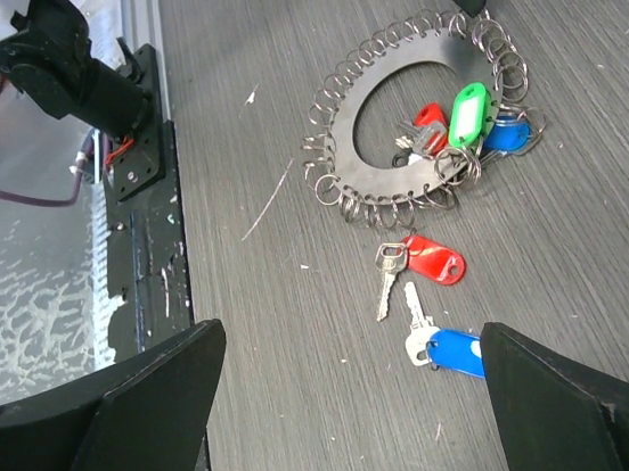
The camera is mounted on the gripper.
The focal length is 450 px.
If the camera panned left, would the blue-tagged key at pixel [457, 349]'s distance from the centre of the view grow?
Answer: yes
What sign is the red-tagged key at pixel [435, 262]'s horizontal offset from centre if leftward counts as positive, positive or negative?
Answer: negative
